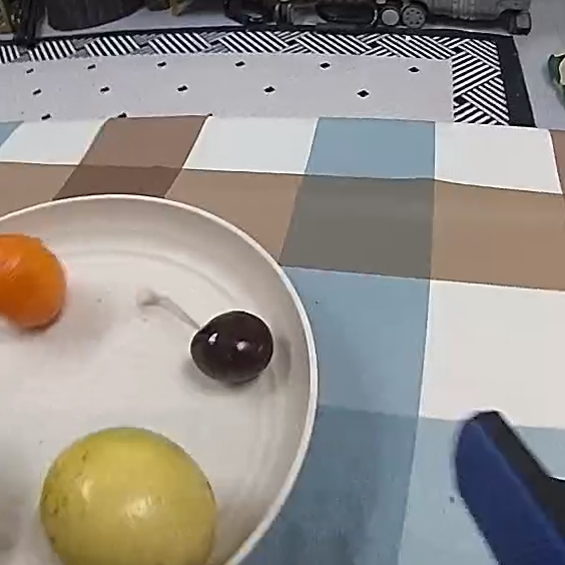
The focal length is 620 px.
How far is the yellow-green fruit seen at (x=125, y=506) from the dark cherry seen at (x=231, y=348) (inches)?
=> about 2.9 in
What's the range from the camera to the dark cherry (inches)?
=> about 8.0 in
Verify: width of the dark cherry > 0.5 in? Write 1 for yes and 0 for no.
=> 1
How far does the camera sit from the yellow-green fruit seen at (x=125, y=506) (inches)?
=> about 5.7 in
